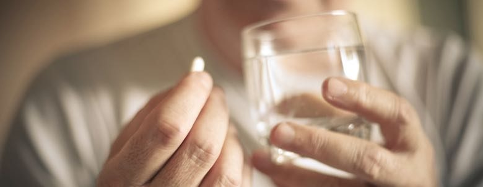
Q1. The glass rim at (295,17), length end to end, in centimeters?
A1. 7.2 cm

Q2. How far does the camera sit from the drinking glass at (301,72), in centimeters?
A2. 33.3 cm

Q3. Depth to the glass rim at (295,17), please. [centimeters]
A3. 32.6 cm

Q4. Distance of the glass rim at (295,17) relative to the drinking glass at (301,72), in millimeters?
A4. 35 mm

